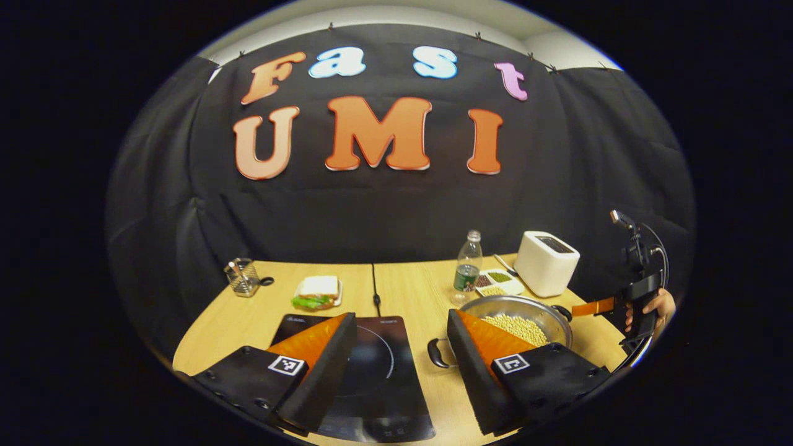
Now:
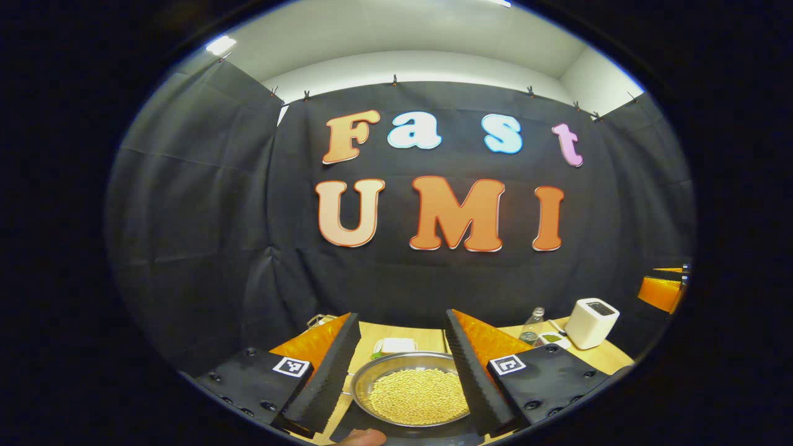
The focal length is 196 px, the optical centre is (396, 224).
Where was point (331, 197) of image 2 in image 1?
[247, 133]
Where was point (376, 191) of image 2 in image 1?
[290, 118]
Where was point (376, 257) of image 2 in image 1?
[294, 186]
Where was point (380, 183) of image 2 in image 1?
[294, 109]
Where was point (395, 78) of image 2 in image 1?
[331, 25]
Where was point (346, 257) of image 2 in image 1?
[264, 191]
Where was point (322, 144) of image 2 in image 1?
[244, 88]
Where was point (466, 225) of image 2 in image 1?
[387, 142]
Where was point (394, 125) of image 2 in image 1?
[318, 60]
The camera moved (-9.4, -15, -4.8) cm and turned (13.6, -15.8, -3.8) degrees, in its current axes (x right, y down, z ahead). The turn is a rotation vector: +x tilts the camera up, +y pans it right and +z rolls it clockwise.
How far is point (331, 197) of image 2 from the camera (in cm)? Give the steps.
Match in image 1: (247, 133)
Lens distortion: too large to triangulate
Depth: about 74.2 cm
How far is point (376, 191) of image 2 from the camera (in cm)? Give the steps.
Match in image 1: (290, 118)
Lens distortion: too large to triangulate
Depth: about 70.4 cm
